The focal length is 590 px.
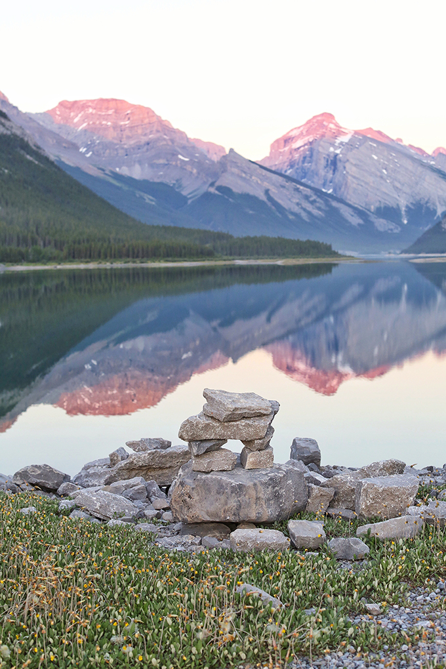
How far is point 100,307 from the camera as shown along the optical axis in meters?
77.2

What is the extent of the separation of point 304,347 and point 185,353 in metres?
10.6

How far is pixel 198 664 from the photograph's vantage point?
28.3ft

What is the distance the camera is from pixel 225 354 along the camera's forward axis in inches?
1871

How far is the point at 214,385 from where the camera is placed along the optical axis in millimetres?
35219

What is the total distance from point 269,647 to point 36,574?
14.1ft

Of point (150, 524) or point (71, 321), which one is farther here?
point (71, 321)

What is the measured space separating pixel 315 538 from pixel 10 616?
622cm

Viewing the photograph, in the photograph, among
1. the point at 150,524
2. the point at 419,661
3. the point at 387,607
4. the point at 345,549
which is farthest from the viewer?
the point at 150,524

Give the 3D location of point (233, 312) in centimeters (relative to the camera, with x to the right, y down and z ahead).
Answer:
(141, -286, 7719)

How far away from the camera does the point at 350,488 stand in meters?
15.7

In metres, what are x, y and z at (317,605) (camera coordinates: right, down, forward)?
(1.61, 4.61, 10.09)

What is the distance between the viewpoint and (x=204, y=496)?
14.5 m

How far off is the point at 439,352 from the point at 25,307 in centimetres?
5127

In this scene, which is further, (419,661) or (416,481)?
(416,481)

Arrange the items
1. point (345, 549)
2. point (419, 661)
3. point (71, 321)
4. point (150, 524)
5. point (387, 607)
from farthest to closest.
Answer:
point (71, 321) → point (150, 524) → point (345, 549) → point (387, 607) → point (419, 661)

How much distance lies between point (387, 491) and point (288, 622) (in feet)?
18.1

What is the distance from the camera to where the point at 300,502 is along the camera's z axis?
14859mm

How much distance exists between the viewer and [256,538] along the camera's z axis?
12.4 metres

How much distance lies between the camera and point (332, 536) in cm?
1366

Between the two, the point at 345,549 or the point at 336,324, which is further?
the point at 336,324

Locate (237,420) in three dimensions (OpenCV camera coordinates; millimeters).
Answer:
(390, 2260, 15648)

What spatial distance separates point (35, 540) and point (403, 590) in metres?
7.58
